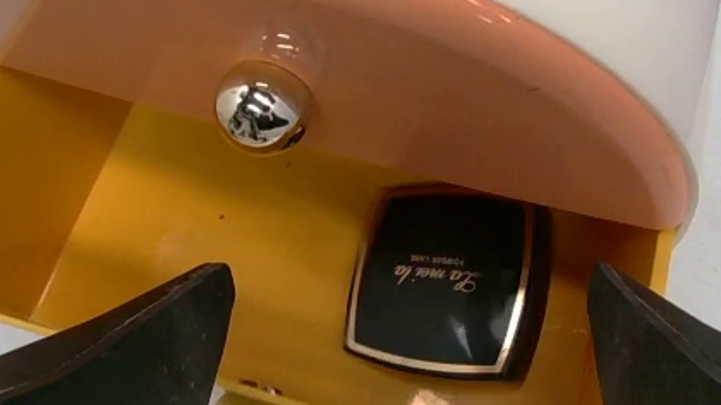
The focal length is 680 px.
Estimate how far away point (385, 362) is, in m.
0.226
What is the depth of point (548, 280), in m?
0.235
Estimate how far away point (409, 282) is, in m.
0.232
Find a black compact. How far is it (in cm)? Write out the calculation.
Position in the image: (454, 266)
Edges: (358, 267), (545, 298)
Apparent size = √((545 − 358)² + (298 − 267)²) = 190 px
Actual size ≈ 6.6 cm
Depth = focal length × actual size ÷ apparent size = 680 × 6.6 ÷ 190 = 23.6 cm
